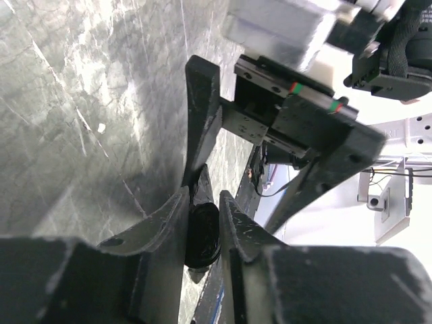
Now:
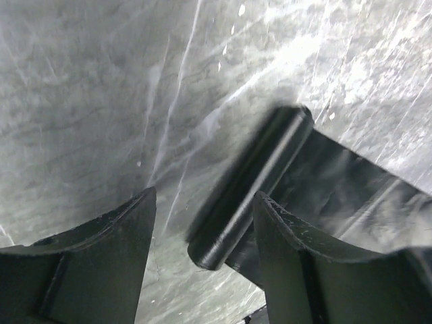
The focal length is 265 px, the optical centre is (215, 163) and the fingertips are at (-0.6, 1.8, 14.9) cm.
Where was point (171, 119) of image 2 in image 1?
out of view
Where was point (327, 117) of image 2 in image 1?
[95, 134]
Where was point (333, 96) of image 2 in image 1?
[79, 112]
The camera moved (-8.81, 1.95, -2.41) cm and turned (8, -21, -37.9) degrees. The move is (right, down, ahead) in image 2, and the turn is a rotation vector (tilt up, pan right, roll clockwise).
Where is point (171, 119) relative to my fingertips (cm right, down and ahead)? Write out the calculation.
In image 1: out of view, so can't triangulate
Depth by eye ≈ 14.1 cm
Right of the camera = (x - centre x) × depth / focal length = (171 - 215) × 14.1 / 265 = -2.3 cm
Down from the camera = (y - centre y) × depth / focal length = (119 - 163) × 14.1 / 265 = -2.3 cm
From the fingertips = (right, down, depth) - fingertips = (-2.3, -2.3, 14.1) - (-0.6, 1.8, 14.9) = (-1.7, -4.1, -0.8) cm
Is that point where the fingertips would close? no
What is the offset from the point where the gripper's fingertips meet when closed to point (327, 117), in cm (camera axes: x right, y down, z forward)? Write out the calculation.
In image 1: (95, 134)
Lens distortion: small
Without the rotation = (95, 134) rotated by (-8, 21, 37.9) degrees = (221, 138)
Disparity in x = 221 - 327 = -106 px
Pixels from centre = 221 - 215 = 6 px
Depth = (focal length × move right - pixels from centre × move ahead) / disparity = (265 × (-8.81) - 6 × (-2.41)) / (-106) = (-2334.65 - (-14.46)) / (-106) = -2320.19 / (-106) = 21.9 cm
Right of the camera = (x - centre x) × depth / focal length = (327 - 215) × 21.9 / 265 = 9.3 cm
Down from the camera = (y - centre y) × depth / focal length = (117 - 163) × 21.9 / 265 = -3.8 cm
From the fingertips = (right, down, depth) - fingertips = (9.3, -3.8, 21.9) - (-0.6, 1.8, 14.9) = (9.9, -5.6, 7.0) cm
Is that point where the fingertips would close? no
